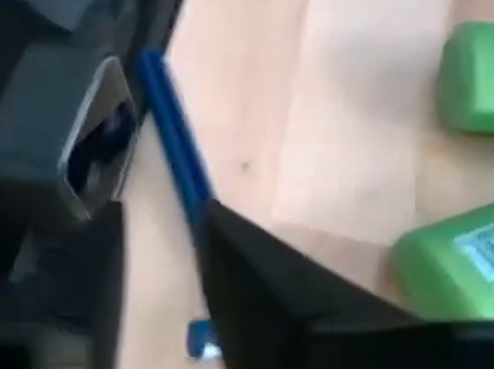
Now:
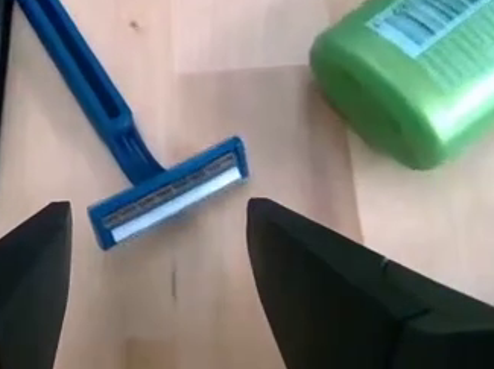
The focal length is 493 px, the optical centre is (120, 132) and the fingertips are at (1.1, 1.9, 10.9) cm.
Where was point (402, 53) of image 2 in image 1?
[478, 273]
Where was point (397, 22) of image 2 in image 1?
[479, 245]
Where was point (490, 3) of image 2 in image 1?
out of view
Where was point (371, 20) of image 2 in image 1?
[457, 237]
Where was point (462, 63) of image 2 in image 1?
out of view
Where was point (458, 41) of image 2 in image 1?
out of view
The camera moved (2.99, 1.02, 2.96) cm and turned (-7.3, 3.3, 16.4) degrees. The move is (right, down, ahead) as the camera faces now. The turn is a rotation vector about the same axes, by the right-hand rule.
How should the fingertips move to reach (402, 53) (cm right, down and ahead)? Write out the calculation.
In image 1: (478, 273)
Lens distortion: small
With the camera's turn undone = (478, 273) rotated by (7.3, -3.3, -16.4) degrees = (447, 108)
Disparity in y = 108 - 53 = 55 px
Pixels from centre = 108 - 132 = -24 px
Depth = (focal length · move down - pixels from centre · move ahead) / disparity = (493 · 1.02 - (-24) · 2.96) / 55 = (502.86 - (-71.04)) / 55 = 573.9 / 55 = 10.4 cm
Right of the camera = (x - centre x) · depth / focal length = (402 - 120) · 10.4 / 493 = 5.9 cm
Down from the camera = (y - centre y) · depth / focal length = (53 - 132) · 10.4 / 493 = -1.7 cm
From the fingertips = (right, down, depth) - fingertips = (5.9, -1.7, 10.4) - (1.1, 1.9, 10.9) = (4.8, -3.6, -0.5) cm
Would the fingertips close on that exact spot? no
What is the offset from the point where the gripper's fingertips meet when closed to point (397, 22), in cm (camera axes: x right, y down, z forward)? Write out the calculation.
In image 1: (479, 245)
Lens distortion: small
With the camera's turn undone = (479, 245) rotated by (7.3, -3.3, -16.4) degrees = (443, 82)
Disparity in y = 82 - 22 = 60 px
Pixels from centre = 82 - 132 = -50 px
Depth = (focal length · move down - pixels from centre · move ahead) / disparity = (493 · 1.02 - (-50) · 2.96) / 60 = (502.86 - (-148)) / 60 = 650.86 / 60 = 10.8 cm
Right of the camera = (x - centre x) · depth / focal length = (397 - 120) · 10.8 / 493 = 6.1 cm
Down from the camera = (y - centre y) · depth / focal length = (22 - 132) · 10.8 / 493 = -2.4 cm
From the fingertips = (right, down, depth) - fingertips = (6.1, -2.4, 10.8) - (1.1, 1.9, 10.9) = (5.0, -4.3, -0.1) cm
Would the fingertips close on that exact spot? no
